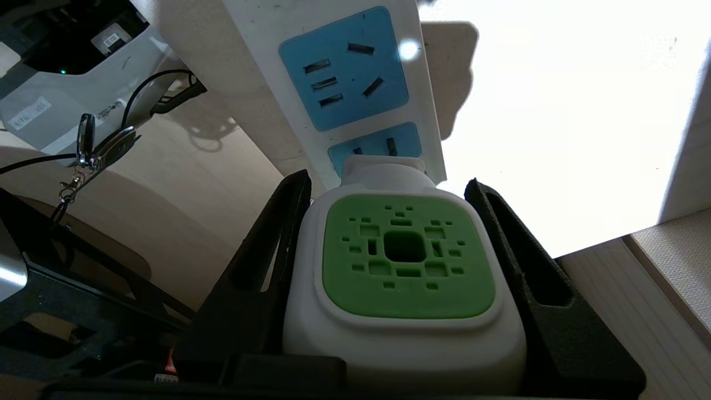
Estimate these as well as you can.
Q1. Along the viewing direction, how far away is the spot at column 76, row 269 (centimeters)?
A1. 30.2 cm

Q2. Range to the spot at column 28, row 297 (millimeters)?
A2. 286 mm

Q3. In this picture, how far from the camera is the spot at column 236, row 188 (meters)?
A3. 1.181 m

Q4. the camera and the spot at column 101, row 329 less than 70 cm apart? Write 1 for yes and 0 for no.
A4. 1

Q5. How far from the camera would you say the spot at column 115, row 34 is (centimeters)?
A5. 62.1 cm

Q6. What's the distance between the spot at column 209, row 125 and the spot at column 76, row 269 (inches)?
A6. 30.3 in

